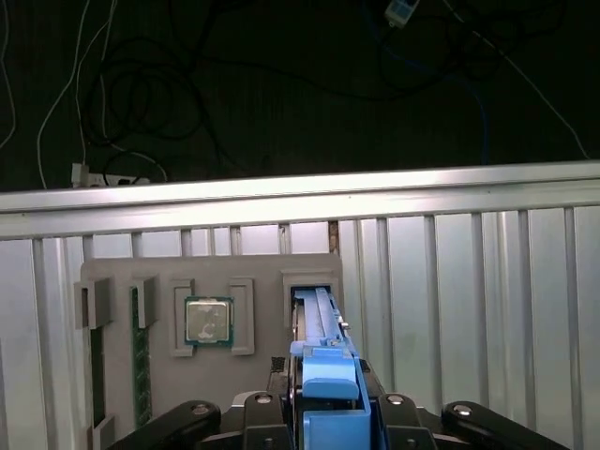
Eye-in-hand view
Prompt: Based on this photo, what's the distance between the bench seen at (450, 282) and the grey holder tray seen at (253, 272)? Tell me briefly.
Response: Roughly 163mm in a straight line.

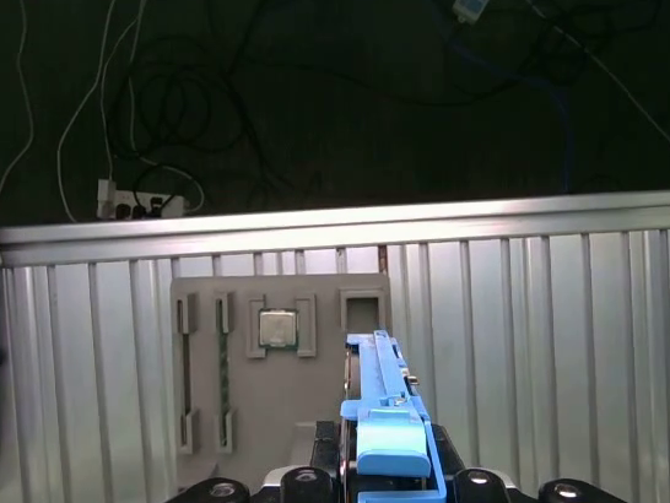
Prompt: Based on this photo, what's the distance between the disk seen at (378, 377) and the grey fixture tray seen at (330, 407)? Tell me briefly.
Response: Roughly 299mm in a straight line.

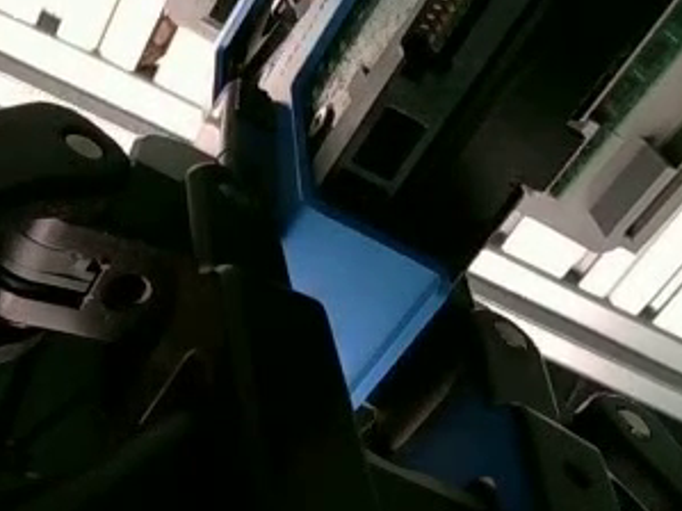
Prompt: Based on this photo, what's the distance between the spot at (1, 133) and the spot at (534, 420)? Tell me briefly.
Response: Roughly 70mm in a straight line.

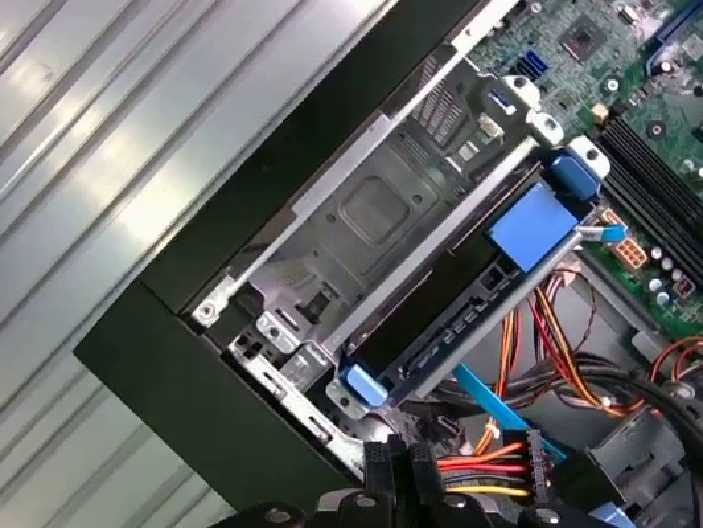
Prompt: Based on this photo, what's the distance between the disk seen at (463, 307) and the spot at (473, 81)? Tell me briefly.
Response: Roughly 84mm in a straight line.

